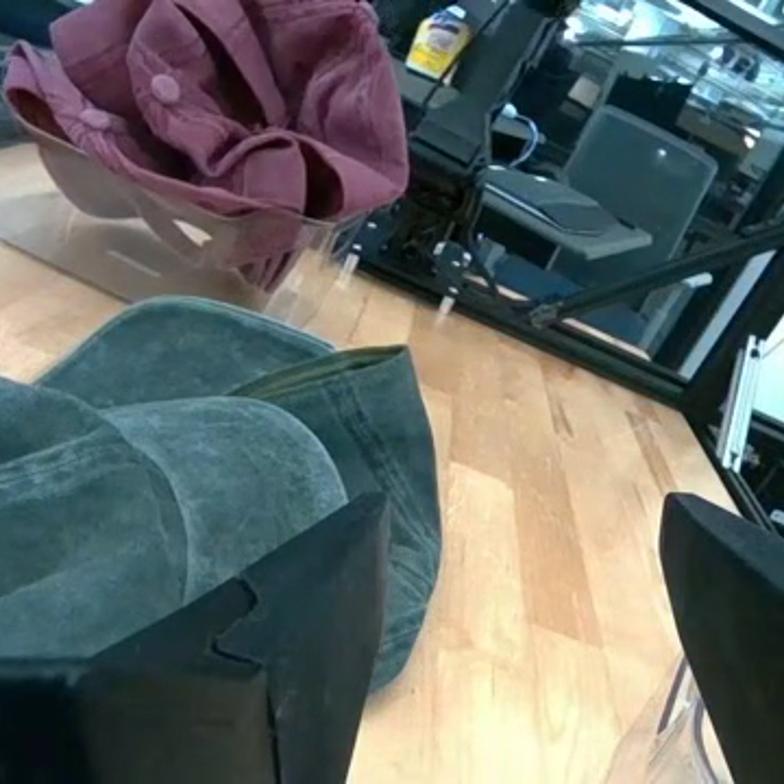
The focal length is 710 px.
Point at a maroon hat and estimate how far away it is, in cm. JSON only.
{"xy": [225, 96], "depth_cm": 45.7}
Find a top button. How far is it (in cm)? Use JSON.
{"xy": [166, 90], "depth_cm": 43.6}
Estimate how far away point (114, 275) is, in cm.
48.1
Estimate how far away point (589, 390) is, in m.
0.75
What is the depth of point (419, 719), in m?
0.30
